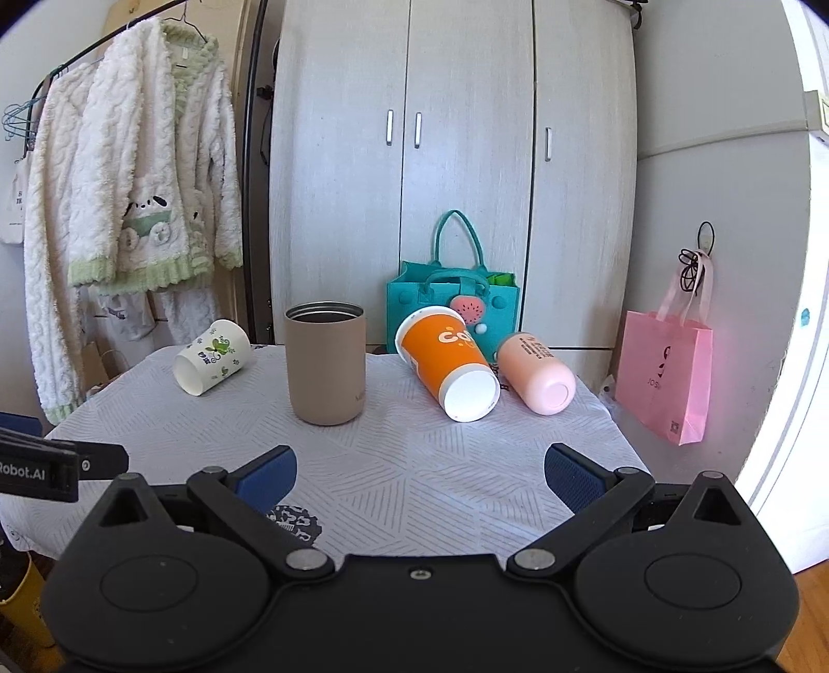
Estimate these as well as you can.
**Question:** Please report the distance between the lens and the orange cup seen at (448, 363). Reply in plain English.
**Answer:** Its depth is about 37.3 centimetres.

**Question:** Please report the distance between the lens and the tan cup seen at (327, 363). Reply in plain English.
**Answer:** Its depth is about 32.6 centimetres.

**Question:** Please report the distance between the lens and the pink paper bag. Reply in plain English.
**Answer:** Its depth is about 76.4 centimetres.

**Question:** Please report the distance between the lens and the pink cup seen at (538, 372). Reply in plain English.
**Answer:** Its depth is about 37.8 centimetres.

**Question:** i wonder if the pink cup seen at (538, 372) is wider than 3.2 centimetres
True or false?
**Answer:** true

